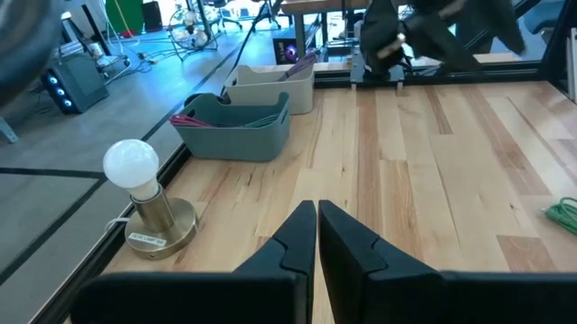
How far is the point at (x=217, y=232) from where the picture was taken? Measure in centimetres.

42.1 cm

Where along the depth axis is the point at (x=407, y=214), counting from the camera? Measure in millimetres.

401 mm

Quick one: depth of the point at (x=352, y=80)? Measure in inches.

28.6 in

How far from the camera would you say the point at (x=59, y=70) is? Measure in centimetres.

279.6 cm

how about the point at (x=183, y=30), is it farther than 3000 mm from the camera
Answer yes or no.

Yes

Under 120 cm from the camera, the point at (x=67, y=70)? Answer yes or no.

No

